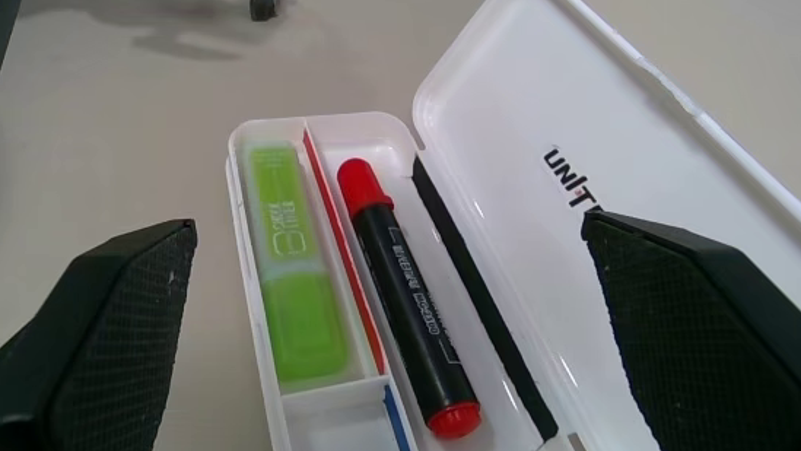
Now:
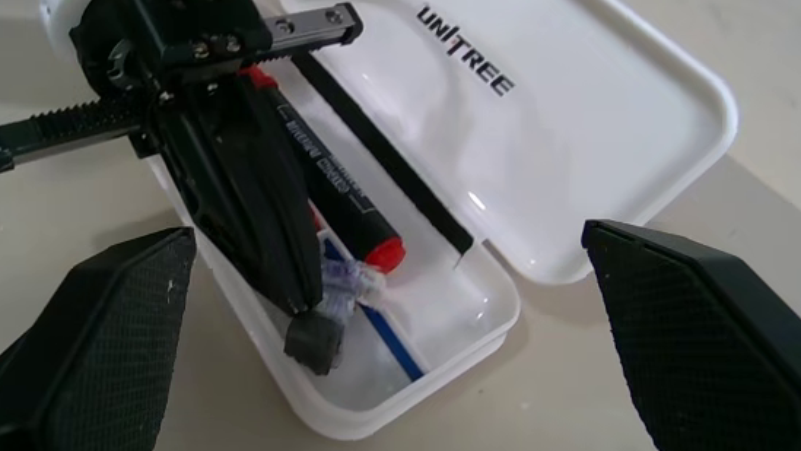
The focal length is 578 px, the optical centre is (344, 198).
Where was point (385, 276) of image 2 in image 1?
[447, 445]
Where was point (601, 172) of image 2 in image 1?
hidden
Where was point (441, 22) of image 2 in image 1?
[568, 169]
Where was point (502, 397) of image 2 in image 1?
out of view
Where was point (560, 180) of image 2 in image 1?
hidden
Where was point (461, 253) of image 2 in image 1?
[544, 439]
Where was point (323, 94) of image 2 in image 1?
[437, 225]
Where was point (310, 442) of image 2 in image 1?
out of view
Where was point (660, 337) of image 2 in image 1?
on the gripper
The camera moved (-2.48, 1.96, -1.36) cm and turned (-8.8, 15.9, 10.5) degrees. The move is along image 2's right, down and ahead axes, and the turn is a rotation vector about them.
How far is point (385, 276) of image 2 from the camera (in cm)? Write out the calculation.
In image 1: (447, 445)
Lens distortion: small
Corrected for the turn = (447, 445) rotated by (8.8, -15.9, -10.5) degrees = (317, 335)
Disparity in x = 317 - 385 = -68 px
Pixels from centre = 317 - 344 = -27 px
Depth = (focal length · move right - pixels from centre · move ahead) / disparity = (578 · (-2.48) - (-27) · (-1.36)) / (-68) = (-1433.44 - 36.72) / (-68) = -1470.16 / (-68) = 21.6 cm
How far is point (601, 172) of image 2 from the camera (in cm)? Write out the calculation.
In image 1: hidden, so can't triangulate
Depth ≈ 21.5 cm
